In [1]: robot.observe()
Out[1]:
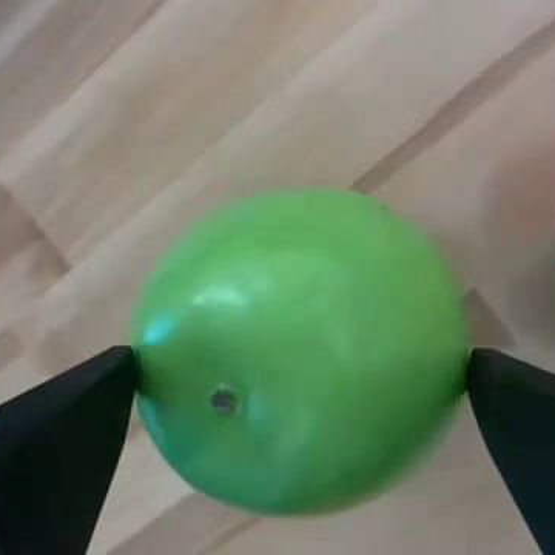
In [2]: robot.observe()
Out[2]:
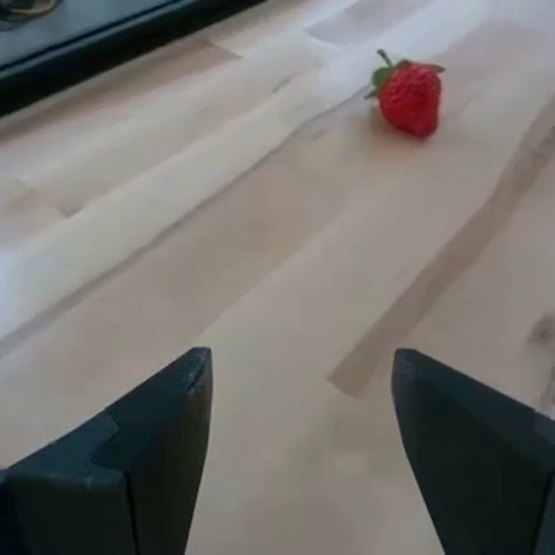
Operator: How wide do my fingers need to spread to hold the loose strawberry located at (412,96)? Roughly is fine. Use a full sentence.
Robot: To grasp the loose strawberry located at (412,96), the gripper must open about 3 centimetres.
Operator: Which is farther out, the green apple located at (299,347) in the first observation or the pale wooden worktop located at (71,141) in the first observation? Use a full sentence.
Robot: Of the green apple located at (299,347) in the first observation and the pale wooden worktop located at (71,141) in the first observation, the more distant from the viewpoint is the pale wooden worktop.
